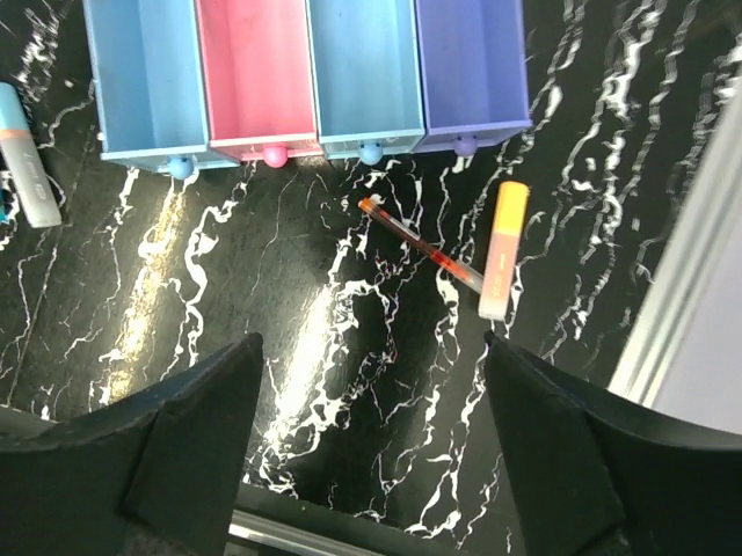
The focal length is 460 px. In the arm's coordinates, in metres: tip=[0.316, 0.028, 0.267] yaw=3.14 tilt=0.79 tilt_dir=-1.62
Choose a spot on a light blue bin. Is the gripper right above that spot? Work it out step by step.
Light blue bin: at (145, 52)
Going straight down, the gripper lands at: (359, 282)
Error right in the picture ~ -0.174 m
Error up in the picture ~ 0.193 m
Picture right, in the arm's axes = (cos(yaw), sin(yaw)) = (cos(3.14), sin(3.14)) = (-1.000, 0.002)
Picture up, in the arm's axes = (-sin(yaw), cos(yaw)) = (-0.002, -1.000)
Move = error right * picture right + error up * picture up = -0.174 * (-1.000, 0.002) + 0.193 * (-0.002, -1.000) = (0.174, -0.193) m
New position = tip + move = (0.316, 0.028) + (0.174, -0.193) = (0.490, -0.165) m
Distance to move = sqrt(0.174**2 + (-0.193)**2) = 0.260 m
Lined up (within 0.02 m)? 0.260 >= 0.02, so no
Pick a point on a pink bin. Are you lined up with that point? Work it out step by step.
Pink bin: at (256, 39)
Going straight down, the gripper lands at: (359, 282)
Error right in the picture ~ -0.083 m
Error up in the picture ~ 0.203 m
Picture right, in the arm's axes = (cos(yaw), sin(yaw)) = (cos(3.14), sin(3.14)) = (-1.000, 0.002)
Picture up, in the arm's axes = (-sin(yaw), cos(yaw)) = (-0.002, -1.000)
Move = error right * picture right + error up * picture up = -0.083 * (-1.000, 0.002) + 0.203 * (-0.002, -1.000) = (0.083, -0.203) m
New position = tip + move = (0.316, 0.028) + (0.083, -0.203) = (0.399, -0.175) m
Distance to move = sqrt(0.083**2 + (-0.203)**2) = 0.219 m
Lined up (within 0.02 m)? 0.219 >= 0.02, so no
